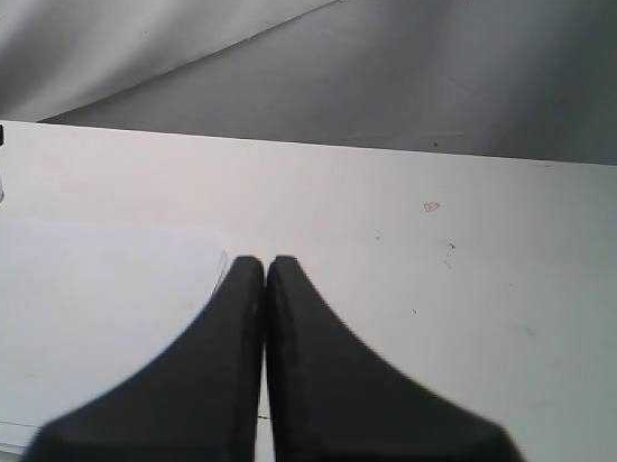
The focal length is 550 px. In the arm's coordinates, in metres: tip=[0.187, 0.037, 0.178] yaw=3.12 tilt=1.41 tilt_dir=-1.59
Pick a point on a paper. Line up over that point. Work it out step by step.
Paper: at (45, 315)
Where the gripper would land: below the image
Offset right in the image ≈ -0.159 m
Offset up in the image ≈ 0.219 m
Image right, in the arm's axes = (cos(yaw), sin(yaw)) = (cos(3.12), sin(3.12)) = (-1.000, 0.022)
Image up, in the arm's axes = (-sin(yaw), cos(yaw)) = (-0.022, -1.000)
Move = offset right × image right + offset up × image up = -0.159 × (-1.000, 0.022) + 0.219 × (-0.022, -1.000) = (0.154, -0.222) m
New position = tip + move = (0.187, 0.037) + (0.154, -0.222) = (0.341, -0.185) m
Distance to move = √(0.154² + (-0.222)²) = 0.270 m
Lined up to begin with (within 0.02 m)? 0.270 ≥ 0.02, so no
